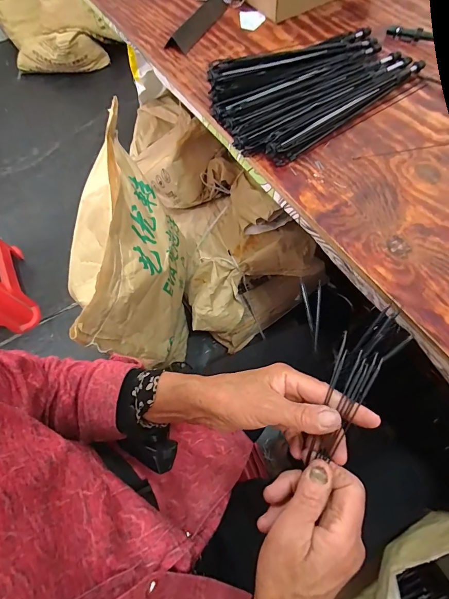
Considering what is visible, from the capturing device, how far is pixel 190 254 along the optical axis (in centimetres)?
100.5

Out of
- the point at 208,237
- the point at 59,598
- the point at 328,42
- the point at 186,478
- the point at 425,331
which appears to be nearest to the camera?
the point at 59,598

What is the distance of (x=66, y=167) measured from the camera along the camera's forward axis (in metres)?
1.72

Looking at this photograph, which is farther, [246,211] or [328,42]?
[246,211]

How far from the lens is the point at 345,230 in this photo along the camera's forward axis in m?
0.43

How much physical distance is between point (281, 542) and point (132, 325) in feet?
1.68

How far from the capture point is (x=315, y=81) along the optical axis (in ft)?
1.76

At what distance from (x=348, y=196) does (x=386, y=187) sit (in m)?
0.06

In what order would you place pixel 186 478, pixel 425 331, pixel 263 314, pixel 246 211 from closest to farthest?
pixel 425 331 → pixel 186 478 → pixel 246 211 → pixel 263 314

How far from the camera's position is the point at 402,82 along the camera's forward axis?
0.56 meters

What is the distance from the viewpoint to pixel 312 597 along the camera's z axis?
0.23m

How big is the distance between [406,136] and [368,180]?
0.12m

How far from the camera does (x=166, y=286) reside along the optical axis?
759mm

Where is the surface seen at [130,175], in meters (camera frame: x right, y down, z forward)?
(-0.212, -0.280, 0.742)

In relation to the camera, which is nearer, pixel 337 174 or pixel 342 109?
pixel 337 174

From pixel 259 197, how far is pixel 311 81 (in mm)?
276

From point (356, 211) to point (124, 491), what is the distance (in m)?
0.42

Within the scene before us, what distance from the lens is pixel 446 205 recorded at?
438 mm

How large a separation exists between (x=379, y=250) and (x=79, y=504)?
0.41 meters

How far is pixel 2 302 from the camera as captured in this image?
1126 millimetres

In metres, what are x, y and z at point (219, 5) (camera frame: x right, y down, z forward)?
(-0.012, -0.637, 0.713)

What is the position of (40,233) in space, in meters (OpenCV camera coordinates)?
(-0.843, -0.301, 1.503)

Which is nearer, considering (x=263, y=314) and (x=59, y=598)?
(x=59, y=598)
